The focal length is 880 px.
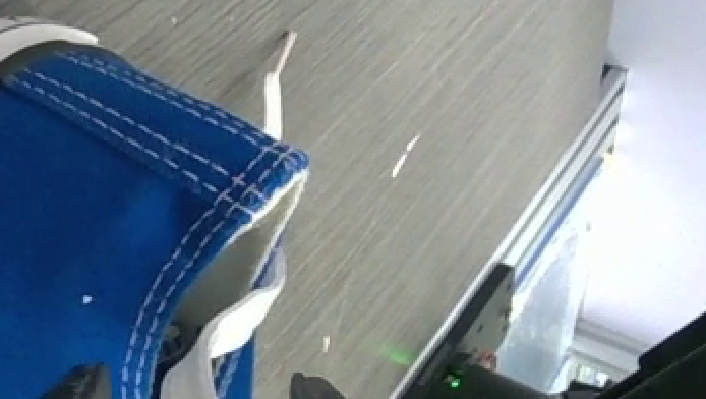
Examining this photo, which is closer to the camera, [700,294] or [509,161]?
[509,161]

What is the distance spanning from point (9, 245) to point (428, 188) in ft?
0.996

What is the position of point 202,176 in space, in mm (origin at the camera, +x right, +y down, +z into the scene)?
(-25, -4, 142)

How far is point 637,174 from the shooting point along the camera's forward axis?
2.460 feet

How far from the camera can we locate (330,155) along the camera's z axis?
33.5cm

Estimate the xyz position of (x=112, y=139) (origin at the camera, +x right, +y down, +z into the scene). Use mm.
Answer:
(-41, -10, 145)

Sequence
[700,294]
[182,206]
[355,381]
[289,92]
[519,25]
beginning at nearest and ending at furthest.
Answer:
[182,206], [289,92], [355,381], [519,25], [700,294]

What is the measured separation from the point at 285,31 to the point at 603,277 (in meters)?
0.617

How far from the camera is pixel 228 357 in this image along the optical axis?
0.616 feet

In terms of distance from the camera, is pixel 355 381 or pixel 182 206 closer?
pixel 182 206

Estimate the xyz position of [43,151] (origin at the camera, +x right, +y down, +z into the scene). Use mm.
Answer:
(-53, -8, 147)

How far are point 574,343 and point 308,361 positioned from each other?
54.9 cm

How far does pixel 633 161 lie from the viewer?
744mm

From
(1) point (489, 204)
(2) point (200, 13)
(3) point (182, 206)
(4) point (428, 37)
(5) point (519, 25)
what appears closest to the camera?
(3) point (182, 206)

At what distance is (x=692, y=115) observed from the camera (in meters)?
0.695

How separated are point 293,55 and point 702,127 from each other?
48.9cm

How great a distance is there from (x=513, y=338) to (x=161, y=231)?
54.8 centimetres

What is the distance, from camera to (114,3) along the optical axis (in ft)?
0.694

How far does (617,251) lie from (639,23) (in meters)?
0.224

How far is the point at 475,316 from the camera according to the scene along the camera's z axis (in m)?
0.552

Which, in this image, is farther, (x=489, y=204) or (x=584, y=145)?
(x=584, y=145)

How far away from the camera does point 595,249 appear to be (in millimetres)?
813

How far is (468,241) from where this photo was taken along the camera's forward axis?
0.519 metres
